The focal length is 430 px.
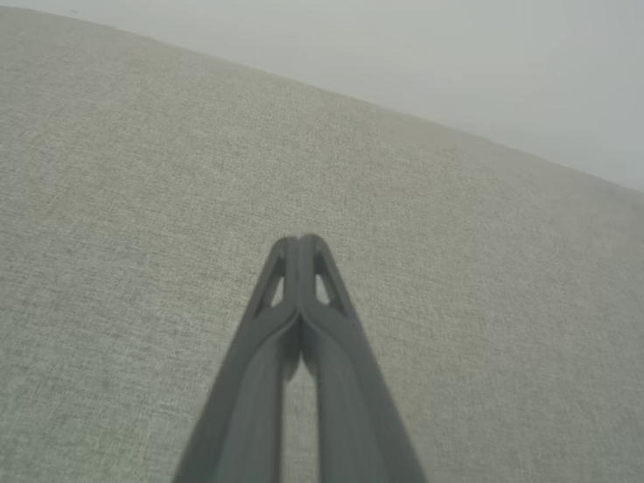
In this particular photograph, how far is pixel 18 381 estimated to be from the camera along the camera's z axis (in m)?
0.167

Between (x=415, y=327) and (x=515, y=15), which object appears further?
(x=515, y=15)

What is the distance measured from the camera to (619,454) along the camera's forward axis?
0.222m

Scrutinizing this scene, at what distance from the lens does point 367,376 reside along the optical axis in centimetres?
6.7

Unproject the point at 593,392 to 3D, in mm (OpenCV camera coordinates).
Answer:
(155, 86, 244)

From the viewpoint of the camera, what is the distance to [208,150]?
0.298 meters

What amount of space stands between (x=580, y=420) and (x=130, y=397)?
224 millimetres

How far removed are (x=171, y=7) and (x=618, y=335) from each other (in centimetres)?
65.6

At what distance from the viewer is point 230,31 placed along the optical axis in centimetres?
61.1

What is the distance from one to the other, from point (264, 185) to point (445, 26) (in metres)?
0.453

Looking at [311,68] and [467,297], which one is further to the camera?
[311,68]

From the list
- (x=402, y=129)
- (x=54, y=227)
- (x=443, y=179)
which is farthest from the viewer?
(x=402, y=129)

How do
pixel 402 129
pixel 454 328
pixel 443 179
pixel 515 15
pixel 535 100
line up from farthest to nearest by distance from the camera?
pixel 535 100 → pixel 515 15 → pixel 402 129 → pixel 443 179 → pixel 454 328

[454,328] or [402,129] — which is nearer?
[454,328]

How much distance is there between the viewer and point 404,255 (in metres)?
0.276

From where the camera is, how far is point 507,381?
0.759ft

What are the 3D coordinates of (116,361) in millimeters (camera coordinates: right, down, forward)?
(-86, 51, 183)

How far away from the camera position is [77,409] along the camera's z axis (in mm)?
168

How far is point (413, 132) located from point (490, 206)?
4.67 inches

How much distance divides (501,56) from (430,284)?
49.3 cm

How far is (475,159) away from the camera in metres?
0.413

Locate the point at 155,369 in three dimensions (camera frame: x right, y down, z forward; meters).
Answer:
(-0.071, 0.055, 0.185)

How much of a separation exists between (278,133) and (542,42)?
0.470 metres
